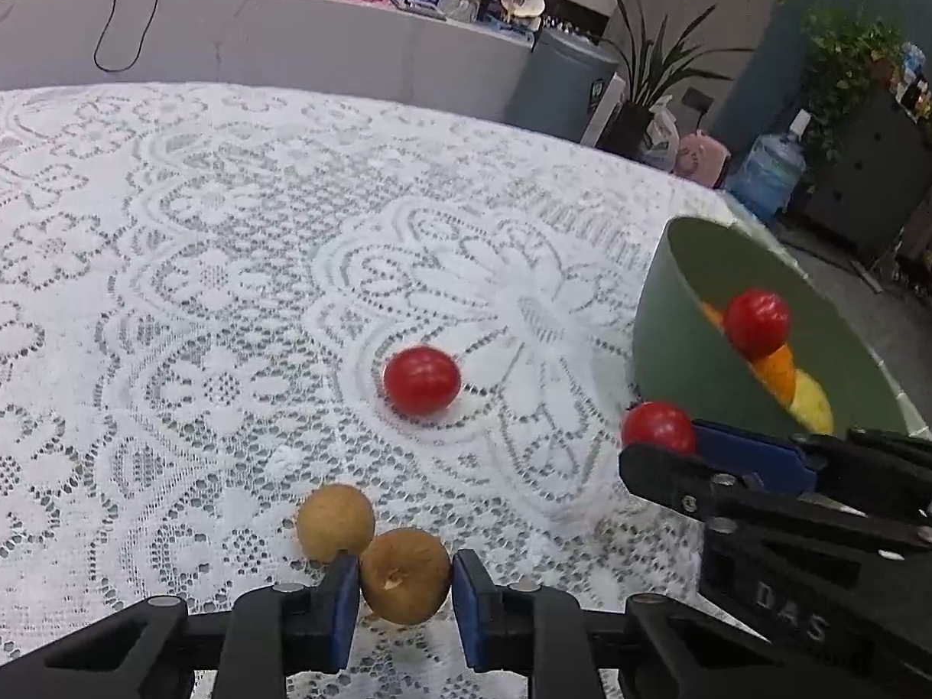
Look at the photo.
In terms of distance from the viewer, the small red tomato at pixel (x=419, y=378) is, compared with the grey bin at pixel (x=563, y=82), closer.
For the small red tomato at pixel (x=419, y=378) to get to the grey bin at pixel (x=563, y=82), it must be dragged across the image to the right.
Distance to the camera of the grey bin at pixel (x=563, y=82), compared with the green bowl at pixel (x=686, y=365): farther.
The horizontal direction the small tan round fruit at pixel (x=407, y=568) must move in the image to reach the green bowl at pixel (x=686, y=365) is right.
